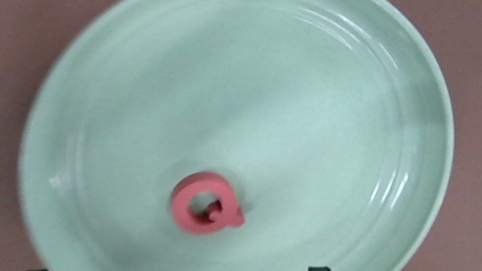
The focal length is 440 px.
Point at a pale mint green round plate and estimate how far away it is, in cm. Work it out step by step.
Location: (296, 71)
Endpoints: (41, 260), (430, 50)
Size in pixels = sqrt((430 - 41)^2 + (260 - 50)^2) = 442 px
True size: about 19.4 cm
Depth = focal length * true size / size in pixels = 440 * 19.4 / 442 = 19.3 cm
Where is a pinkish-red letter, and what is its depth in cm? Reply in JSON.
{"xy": [208, 202], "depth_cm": 22.2}
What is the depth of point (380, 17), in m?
0.18
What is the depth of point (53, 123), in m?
0.18
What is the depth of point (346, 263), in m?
0.24
